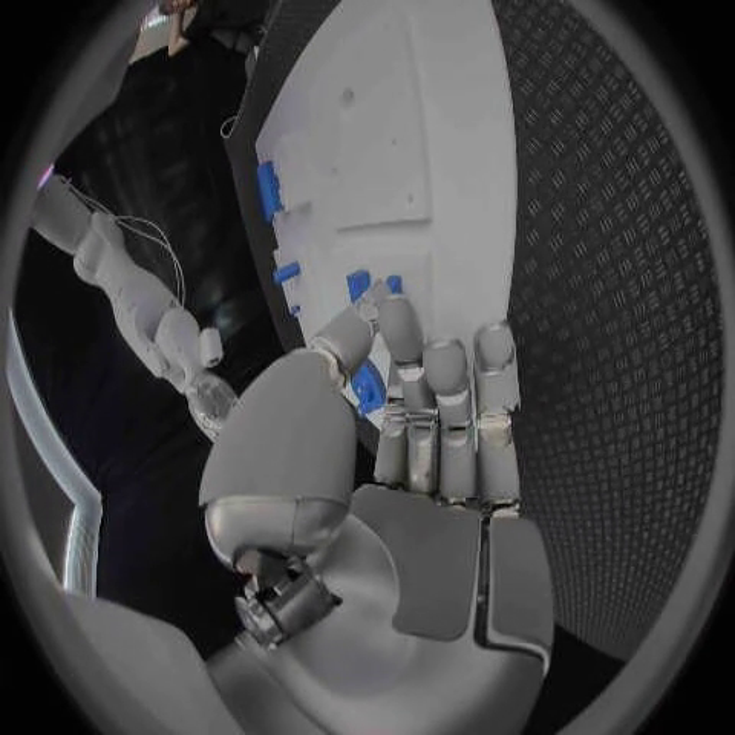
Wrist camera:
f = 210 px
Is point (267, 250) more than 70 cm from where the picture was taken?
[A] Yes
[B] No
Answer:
B
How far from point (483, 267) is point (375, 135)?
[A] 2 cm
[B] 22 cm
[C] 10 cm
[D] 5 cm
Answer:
C
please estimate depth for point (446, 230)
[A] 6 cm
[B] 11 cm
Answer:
B
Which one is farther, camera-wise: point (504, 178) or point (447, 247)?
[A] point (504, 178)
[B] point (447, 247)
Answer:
B
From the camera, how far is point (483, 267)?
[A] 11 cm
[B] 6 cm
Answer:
A
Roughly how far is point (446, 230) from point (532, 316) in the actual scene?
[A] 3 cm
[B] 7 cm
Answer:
B
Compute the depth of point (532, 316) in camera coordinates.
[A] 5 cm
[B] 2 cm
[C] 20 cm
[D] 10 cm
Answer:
D
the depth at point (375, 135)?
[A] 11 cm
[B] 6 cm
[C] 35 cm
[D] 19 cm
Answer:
A
